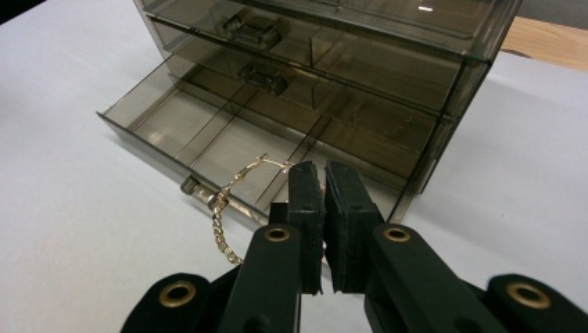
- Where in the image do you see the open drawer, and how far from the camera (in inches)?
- (172,118), 10 inches
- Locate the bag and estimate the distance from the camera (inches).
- Not in this picture
